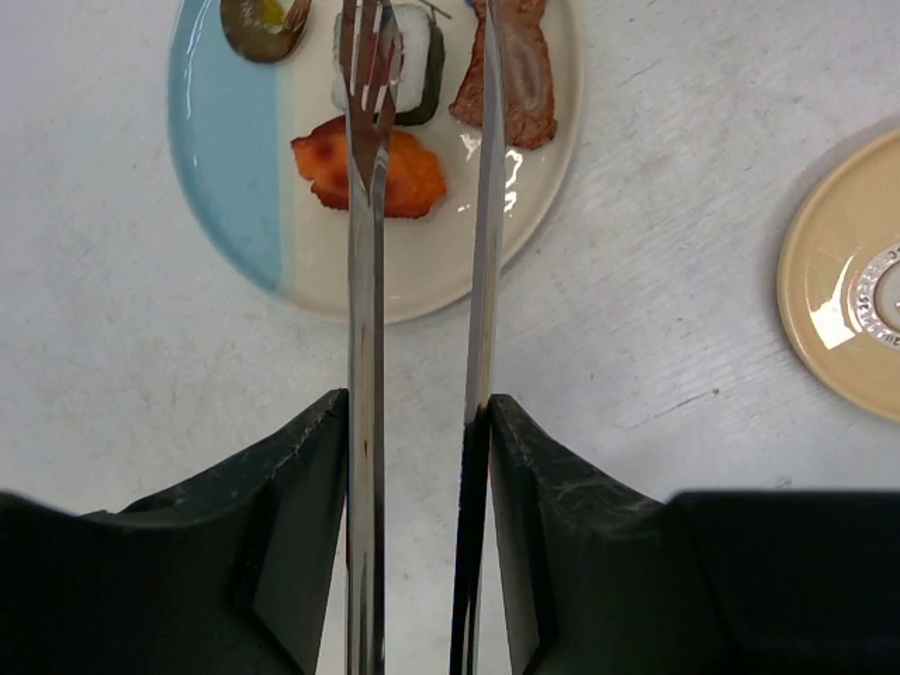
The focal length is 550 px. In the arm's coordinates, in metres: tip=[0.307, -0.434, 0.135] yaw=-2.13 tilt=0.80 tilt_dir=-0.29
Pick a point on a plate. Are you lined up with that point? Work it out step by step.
Plate: at (239, 111)
Spot straight below the gripper: (495, 349)
Error right in the picture ≈ -0.130 m
Error up in the picture ≈ 0.118 m
Picture right, in the arm's axes = (cos(yaw), sin(yaw)) = (cos(-2.13), sin(-2.13)) = (-0.531, -0.848)
Picture up, in the arm's axes = (-sin(yaw), cos(yaw)) = (0.848, -0.531)
Move = error right * picture right + error up * picture up = -0.130 * (-0.531, -0.848) + 0.118 * (0.848, -0.531) = (0.169, 0.048) m
Target = tip + move = (0.307, -0.434) + (0.169, 0.048) = (0.476, -0.386) m
Length of the move = sqrt(0.169^2 + 0.048^2) = 0.176 m
Lined up (within 0.02 m)? 0.176 >= 0.02, so no
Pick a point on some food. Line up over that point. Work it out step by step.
Food: at (416, 186)
Spot straight below the gripper: (495, 349)
Error right in the picture ≈ -0.030 m
Error up in the picture ≈ 0.073 m
Picture right, in the arm's axes = (cos(yaw), sin(yaw)) = (cos(-2.13), sin(-2.13)) = (-0.531, -0.848)
Picture up, in the arm's axes = (-sin(yaw), cos(yaw)) = (0.848, -0.531)
Move = error right * picture right + error up * picture up = -0.030 * (-0.531, -0.848) + 0.073 * (0.848, -0.531) = (0.078, -0.013) m
Target = tip + move = (0.307, -0.434) + (0.078, -0.013) = (0.385, -0.447) m
Length of the move = sqrt(0.078^2 + (-0.013)^2) = 0.079 m
Lined up before moving (within 0.02 m)? 0.079 >= 0.02, so no
